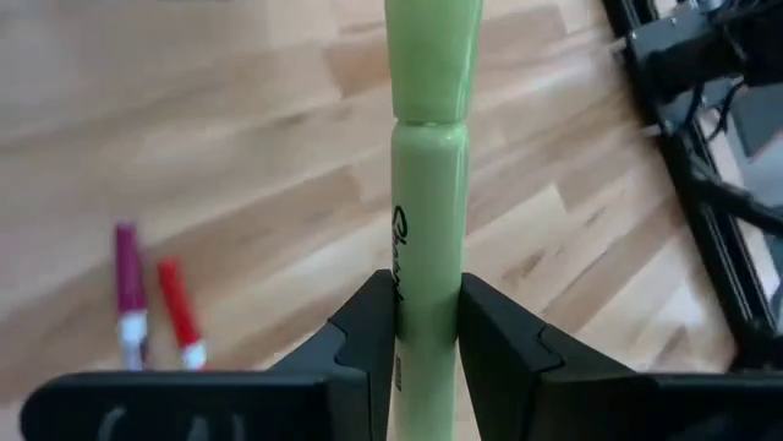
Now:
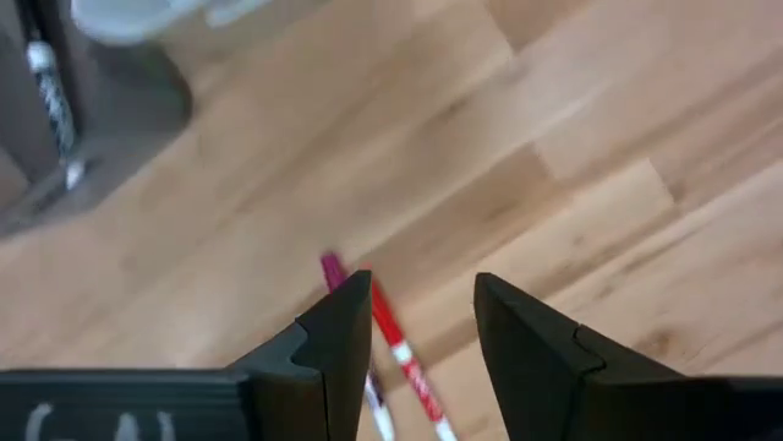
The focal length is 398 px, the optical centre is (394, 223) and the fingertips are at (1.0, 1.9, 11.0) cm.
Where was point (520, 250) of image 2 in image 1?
[330, 257]
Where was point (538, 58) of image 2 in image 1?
[358, 107]
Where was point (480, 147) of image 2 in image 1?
[307, 158]
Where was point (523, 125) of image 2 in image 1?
[344, 151]
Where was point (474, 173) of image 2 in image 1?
[297, 179]
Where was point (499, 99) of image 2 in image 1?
[327, 127]
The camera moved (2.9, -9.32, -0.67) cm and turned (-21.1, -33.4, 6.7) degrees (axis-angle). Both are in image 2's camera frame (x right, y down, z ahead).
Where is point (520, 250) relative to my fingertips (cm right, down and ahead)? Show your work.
In image 1: (330, 257)
Lens distortion: small
Corrected for the turn = (330, 257) rotated by (21.1, 33.4, -6.7) degrees = (574, 92)
Disparity in y = 92 − 250 = -158 px
Pixels from centre = 92 − 223 = -131 px
Depth = (focal length × move down − pixels from centre × move ahead) ÷ disparity = (398 × (-9.32) − (-131) × (-0.67)) ÷ (-158) = (-3709.36 − 87.77) ÷ (-158) = -3797.13 ÷ (-158) = 24.0 cm
Right of the camera = (x − centre x) × depth ÷ focal length = (520 − 394) × 24.0 ÷ 398 = 7.6 cm
Down from the camera = (y − centre y) × depth ÷ focal length = (250 − 223) × 24.0 ÷ 398 = 1.6 cm
From the fingertips = (right, down, depth) − fingertips = (7.6, 1.6, 24.0) − (1.0, 1.9, 11.0) = (6.6, -0.3, 13.0) cm
Would the fingertips close on that exact spot? no
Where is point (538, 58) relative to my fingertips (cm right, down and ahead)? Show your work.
In image 1: (358, 107)
Lens distortion: small
Corrected for the turn = (358, 107) rotated by (21.1, 33.4, -6.7) degrees = (600, -126)
Disparity in y = -126 − 58 = -184 px
Pixels from centre = -126 − 223 = -349 px
Depth = (focal length × move down − pixels from centre × move ahead) ÷ disparity = (398 × (-9.32) − (-349) × (-0.67)) ÷ (-184) = (-3709.36 − 233.83) ÷ (-184) = -3943.19 ÷ (-184) = 21.4 cm
Right of the camera ≈ 7.9 cm
Down from the camera ≈ -9.0 cm
From the fingertips = (right, down, depth) − fingertips = (7.9, -9.0, 21.4) − (1.0, 1.9, 11.0) = (6.9, -10.9, 10.4) cm
Would the fingertips close on that exact spot? no
